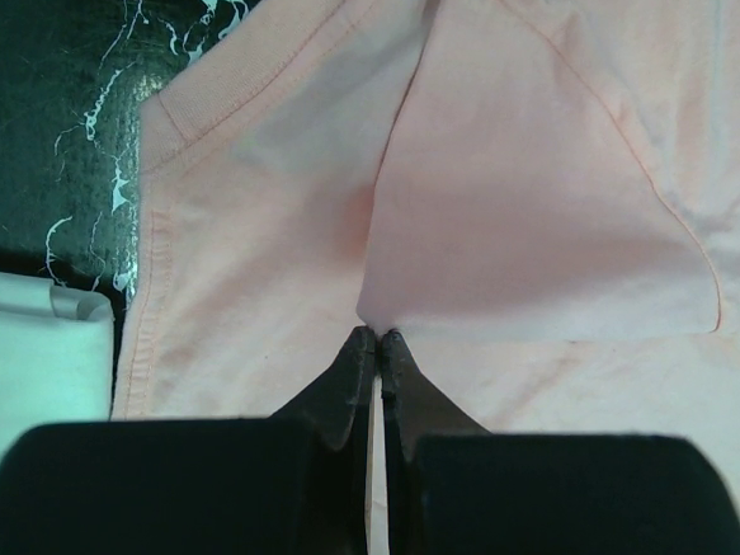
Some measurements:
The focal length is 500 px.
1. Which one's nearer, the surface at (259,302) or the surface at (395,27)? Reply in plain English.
The closer one is the surface at (395,27).
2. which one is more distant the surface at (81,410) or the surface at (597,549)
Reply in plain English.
The surface at (81,410) is further away.
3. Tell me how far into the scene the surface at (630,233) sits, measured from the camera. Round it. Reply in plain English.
23 cm.
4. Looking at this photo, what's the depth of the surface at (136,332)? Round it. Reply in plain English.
About 20 cm.
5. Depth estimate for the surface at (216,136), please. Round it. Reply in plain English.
The depth is 18 cm.
